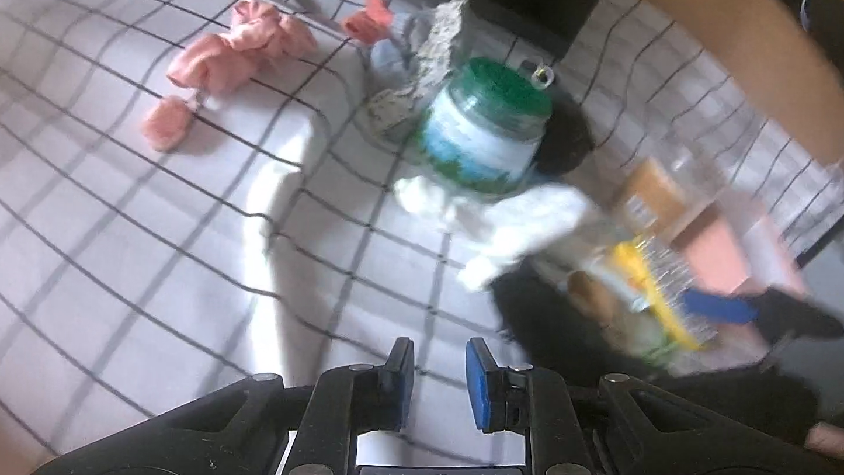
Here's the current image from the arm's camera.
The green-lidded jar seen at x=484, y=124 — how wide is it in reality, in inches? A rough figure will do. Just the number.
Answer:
3
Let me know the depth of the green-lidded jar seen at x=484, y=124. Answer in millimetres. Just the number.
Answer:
261
